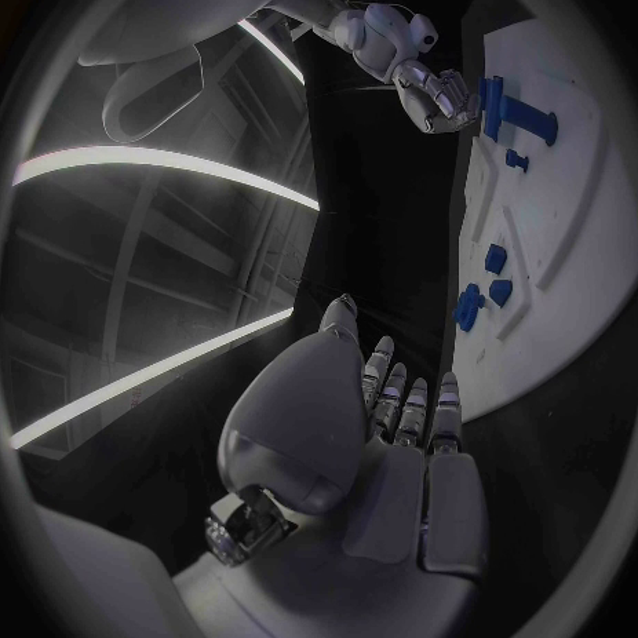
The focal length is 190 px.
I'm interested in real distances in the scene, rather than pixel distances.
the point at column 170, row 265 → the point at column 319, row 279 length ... 1.56 meters
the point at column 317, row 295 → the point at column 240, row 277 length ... 1.20 meters
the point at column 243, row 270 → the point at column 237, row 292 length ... 0.23 meters
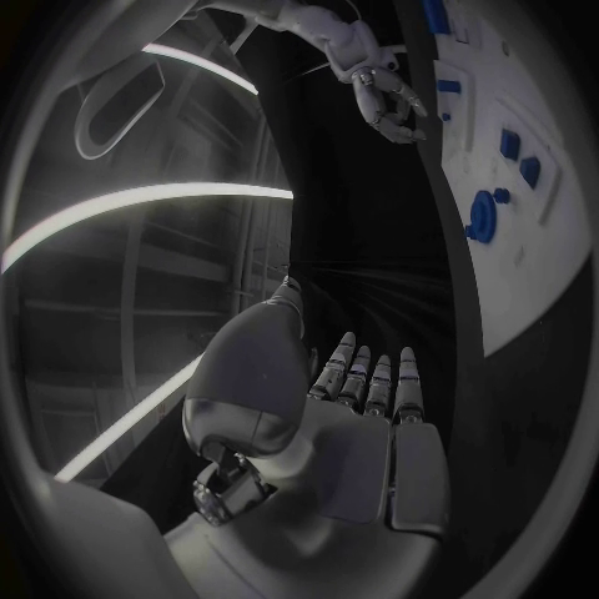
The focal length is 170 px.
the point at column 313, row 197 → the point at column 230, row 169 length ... 1.50 meters
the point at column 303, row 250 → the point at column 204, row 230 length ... 1.37 meters
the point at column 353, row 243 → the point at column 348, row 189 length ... 0.36 meters
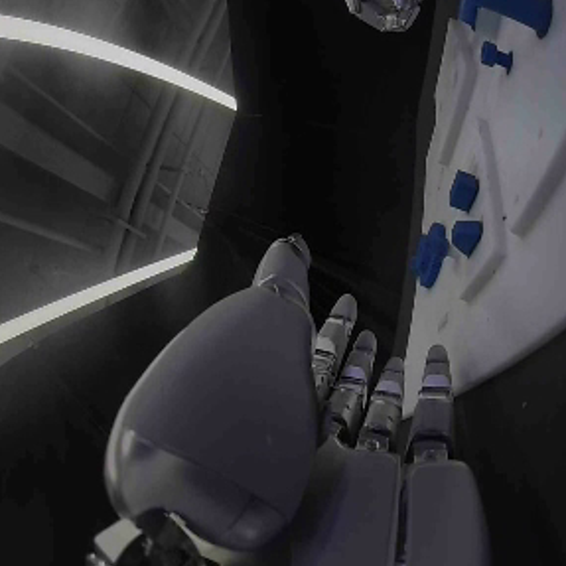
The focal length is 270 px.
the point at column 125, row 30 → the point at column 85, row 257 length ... 1.63 meters
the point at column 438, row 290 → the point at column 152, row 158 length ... 2.44 meters
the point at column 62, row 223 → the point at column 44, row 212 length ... 0.18 meters
